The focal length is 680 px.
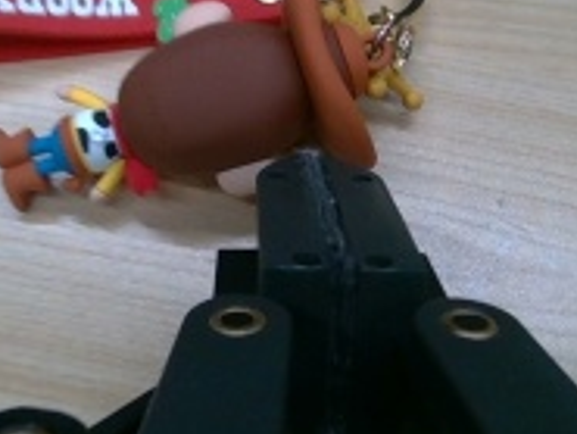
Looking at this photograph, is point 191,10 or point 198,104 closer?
point 198,104

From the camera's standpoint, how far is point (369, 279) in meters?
0.078

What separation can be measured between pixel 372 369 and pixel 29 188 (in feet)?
0.257

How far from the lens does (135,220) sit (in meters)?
0.132

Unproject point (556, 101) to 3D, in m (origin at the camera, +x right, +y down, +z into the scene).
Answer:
(0.059, -0.026, 0.151)

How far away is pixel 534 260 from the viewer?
0.134 meters

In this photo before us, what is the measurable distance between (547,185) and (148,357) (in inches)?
3.41

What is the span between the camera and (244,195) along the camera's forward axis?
126 mm

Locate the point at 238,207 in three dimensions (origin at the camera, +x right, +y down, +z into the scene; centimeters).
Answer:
(-1.0, -0.2, 13.5)

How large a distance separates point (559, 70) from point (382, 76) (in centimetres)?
4.4

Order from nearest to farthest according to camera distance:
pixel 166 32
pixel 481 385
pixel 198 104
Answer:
pixel 481 385, pixel 198 104, pixel 166 32

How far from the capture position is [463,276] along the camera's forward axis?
13.2cm

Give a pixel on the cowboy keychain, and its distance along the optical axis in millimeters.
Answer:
[238,104], 116 millimeters

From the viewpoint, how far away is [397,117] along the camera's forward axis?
0.147 m

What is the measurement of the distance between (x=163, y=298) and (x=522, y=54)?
3.85 inches

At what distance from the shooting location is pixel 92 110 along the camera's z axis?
12.2cm

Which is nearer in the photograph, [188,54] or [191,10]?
[188,54]

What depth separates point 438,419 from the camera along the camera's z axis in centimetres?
6.8
